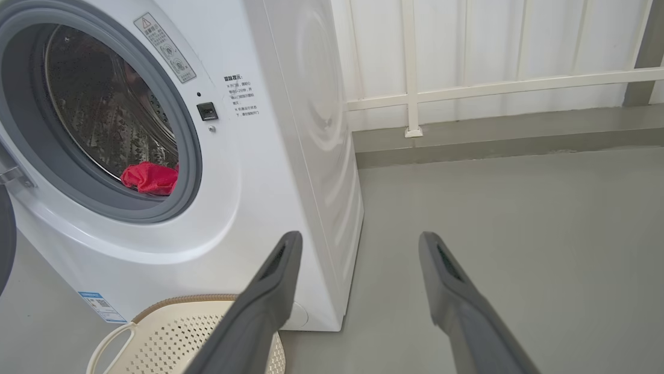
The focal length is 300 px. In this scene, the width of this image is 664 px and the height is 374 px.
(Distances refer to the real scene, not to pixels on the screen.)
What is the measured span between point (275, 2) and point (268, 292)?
0.41 m

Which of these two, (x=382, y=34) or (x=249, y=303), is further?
(x=382, y=34)

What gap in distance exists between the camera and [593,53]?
44.33 inches

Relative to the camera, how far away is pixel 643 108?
1115mm

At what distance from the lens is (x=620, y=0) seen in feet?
3.42

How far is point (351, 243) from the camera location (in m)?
0.75

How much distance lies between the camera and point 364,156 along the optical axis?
4.222ft

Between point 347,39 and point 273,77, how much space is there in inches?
39.77

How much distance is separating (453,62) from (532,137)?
43.9 centimetres

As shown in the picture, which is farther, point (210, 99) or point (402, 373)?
point (402, 373)

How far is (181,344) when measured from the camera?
0.62 meters

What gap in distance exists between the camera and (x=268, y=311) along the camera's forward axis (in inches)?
3.11

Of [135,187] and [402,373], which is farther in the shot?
[135,187]

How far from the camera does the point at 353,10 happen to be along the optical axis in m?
1.22

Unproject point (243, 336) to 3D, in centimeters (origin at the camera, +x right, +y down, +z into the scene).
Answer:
(-2.1, 3.5, 6.7)

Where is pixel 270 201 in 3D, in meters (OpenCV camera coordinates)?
(-0.089, 0.023, 0.439)

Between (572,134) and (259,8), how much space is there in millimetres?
1204

